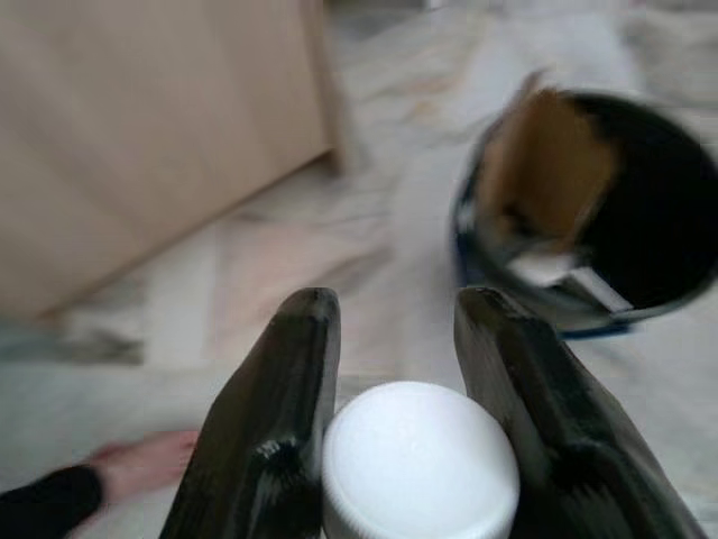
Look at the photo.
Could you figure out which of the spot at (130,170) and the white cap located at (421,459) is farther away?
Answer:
spot at (130,170)
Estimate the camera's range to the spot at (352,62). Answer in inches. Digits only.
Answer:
37.8
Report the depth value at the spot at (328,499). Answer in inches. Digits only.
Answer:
2.4
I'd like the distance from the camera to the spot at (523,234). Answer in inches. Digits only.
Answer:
29.3
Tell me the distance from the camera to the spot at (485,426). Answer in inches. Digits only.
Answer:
2.6
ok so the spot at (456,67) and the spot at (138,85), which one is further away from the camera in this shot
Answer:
spot at (456,67)
